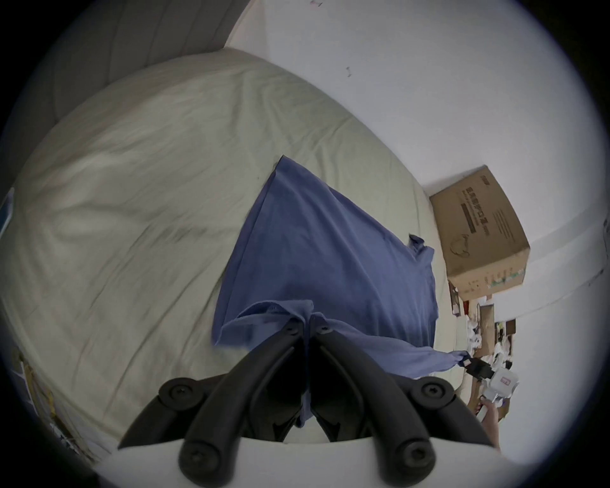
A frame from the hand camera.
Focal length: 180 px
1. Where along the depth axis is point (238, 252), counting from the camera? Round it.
roughly 22 cm
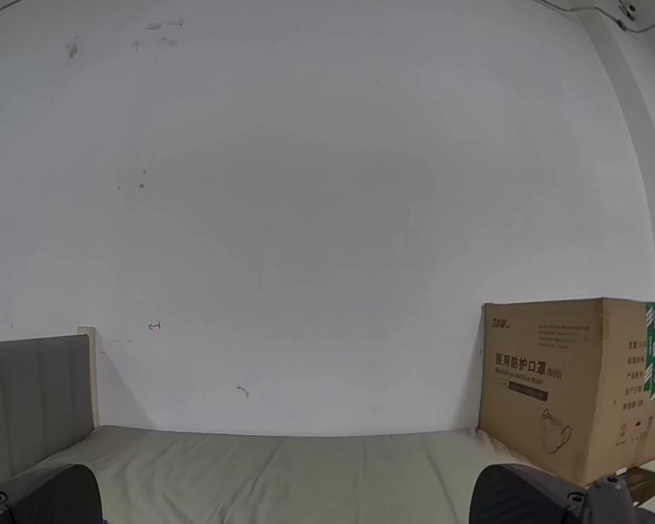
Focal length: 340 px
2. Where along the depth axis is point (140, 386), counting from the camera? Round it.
roughly 106 cm
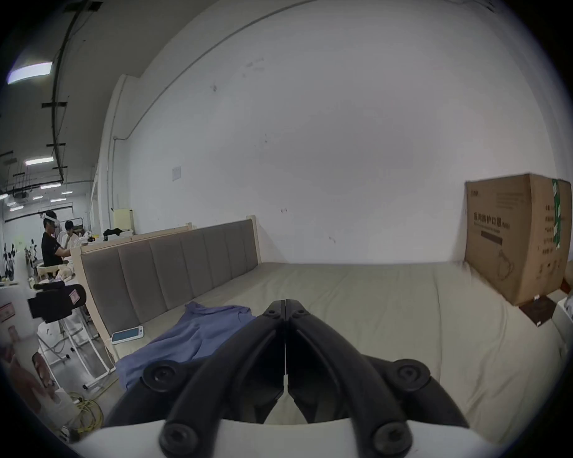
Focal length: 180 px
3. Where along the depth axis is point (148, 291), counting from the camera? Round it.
roughly 59 cm
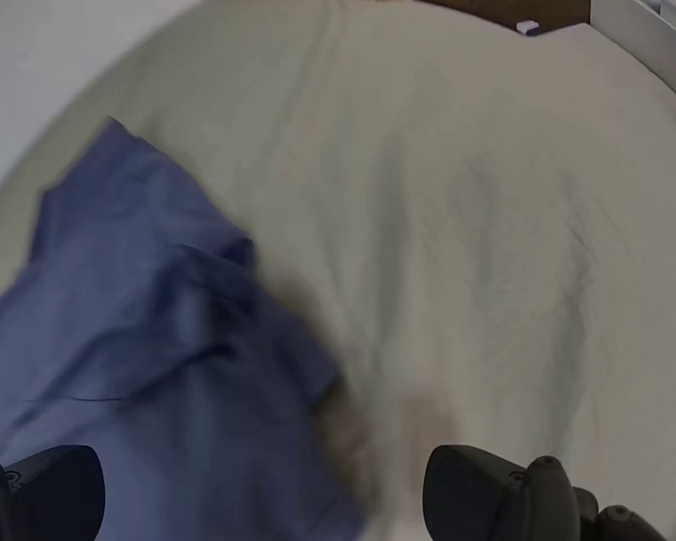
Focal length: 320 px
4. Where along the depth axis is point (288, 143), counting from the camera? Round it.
roughly 20 cm
